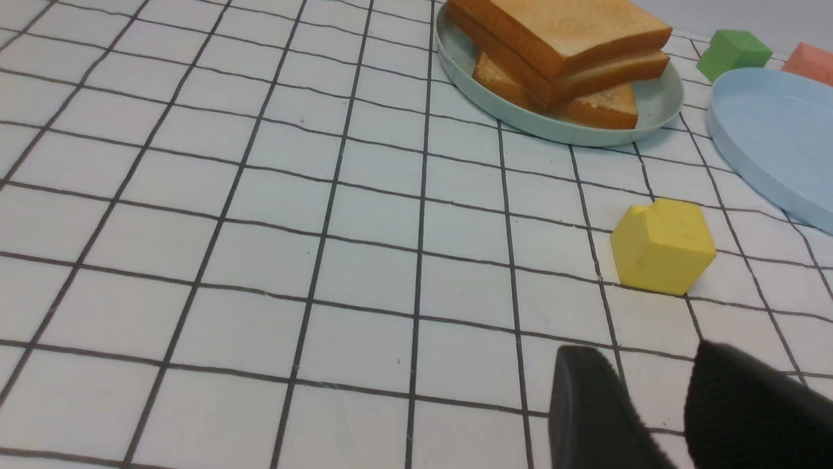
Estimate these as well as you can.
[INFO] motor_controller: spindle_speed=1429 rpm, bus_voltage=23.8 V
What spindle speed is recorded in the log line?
The recorded spindle speed is 1429 rpm.
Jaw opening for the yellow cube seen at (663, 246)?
5.4 cm
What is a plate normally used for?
A plate is normally used for holding or serving food.
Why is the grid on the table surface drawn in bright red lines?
The grid lines on the surface are dark, not bright red.
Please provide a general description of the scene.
A white surface marked with a dark grid holds a plate of bread slices near the top, with a light blue dish to its right. A yellow block sits in the open on the right side, while a green block and a reddish block are near the upper right corner. Dark gripper fingers are visible at the lower right.
